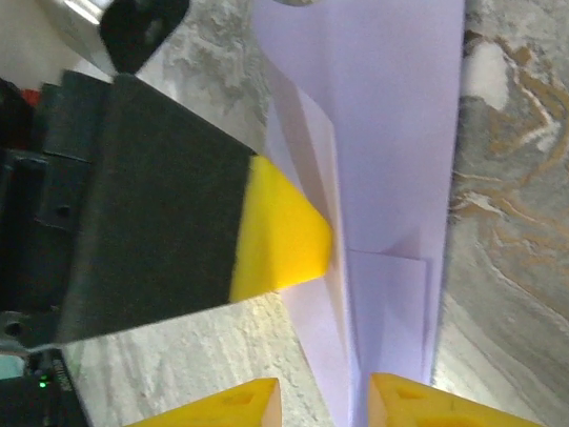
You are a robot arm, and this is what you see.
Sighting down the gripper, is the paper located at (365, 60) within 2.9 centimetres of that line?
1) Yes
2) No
2
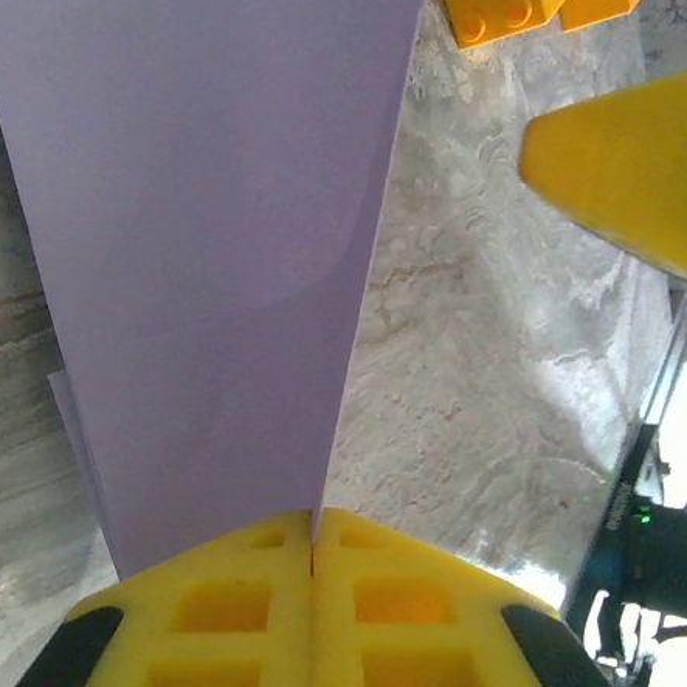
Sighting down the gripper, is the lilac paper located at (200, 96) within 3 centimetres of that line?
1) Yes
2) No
2
